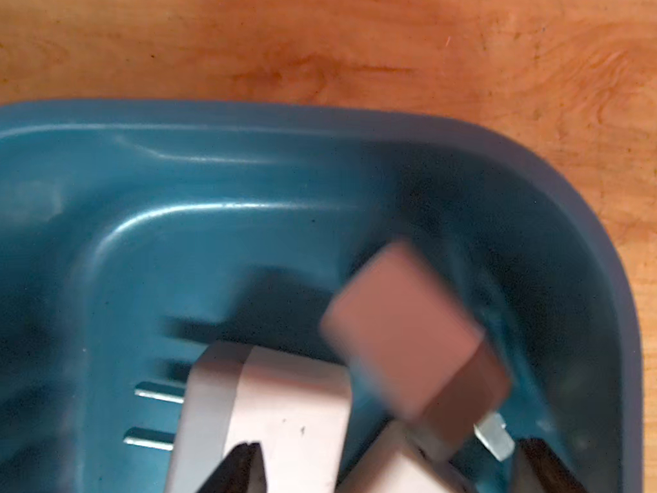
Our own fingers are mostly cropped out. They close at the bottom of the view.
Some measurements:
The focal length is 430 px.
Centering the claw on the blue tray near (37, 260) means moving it 10 cm to the left and 2 cm up.
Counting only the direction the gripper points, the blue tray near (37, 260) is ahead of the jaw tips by 4 cm.
